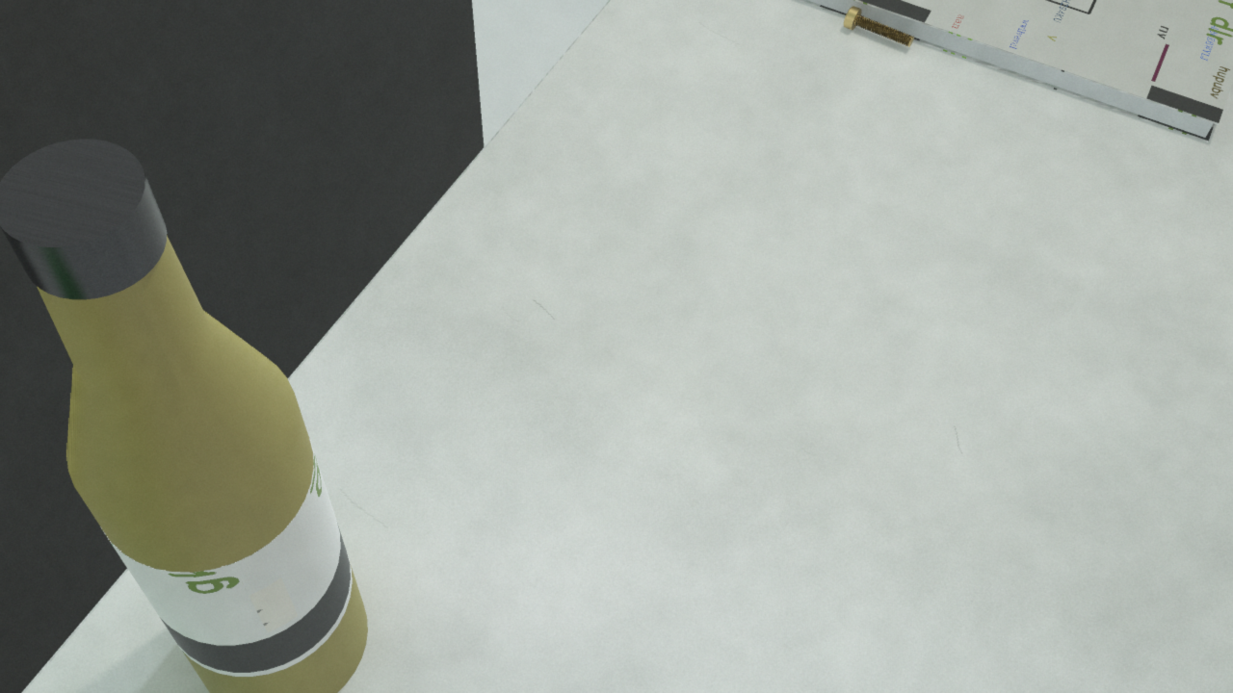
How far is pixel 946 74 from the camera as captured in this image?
0.626 m

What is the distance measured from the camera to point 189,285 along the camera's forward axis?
29.1 centimetres

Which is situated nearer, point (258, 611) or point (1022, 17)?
point (258, 611)

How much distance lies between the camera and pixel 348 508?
0.476 metres

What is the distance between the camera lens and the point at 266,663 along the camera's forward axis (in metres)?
0.391

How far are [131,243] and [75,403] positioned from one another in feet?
0.214

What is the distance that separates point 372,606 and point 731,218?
23.5 cm

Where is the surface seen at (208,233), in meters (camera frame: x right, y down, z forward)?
(-0.332, -0.092, 1.026)

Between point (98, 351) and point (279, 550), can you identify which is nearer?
point (98, 351)

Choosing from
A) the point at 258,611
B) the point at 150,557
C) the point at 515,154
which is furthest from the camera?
the point at 515,154

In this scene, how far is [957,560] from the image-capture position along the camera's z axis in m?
0.471

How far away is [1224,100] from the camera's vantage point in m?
0.602

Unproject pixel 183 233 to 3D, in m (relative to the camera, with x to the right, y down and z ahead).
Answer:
(-0.342, -0.089, 0.996)

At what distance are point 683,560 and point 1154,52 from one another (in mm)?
363

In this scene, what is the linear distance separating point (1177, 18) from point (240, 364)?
1.719 ft

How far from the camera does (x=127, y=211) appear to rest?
256 millimetres

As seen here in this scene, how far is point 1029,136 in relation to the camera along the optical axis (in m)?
0.602

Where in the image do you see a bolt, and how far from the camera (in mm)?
(875, 27), 634 mm
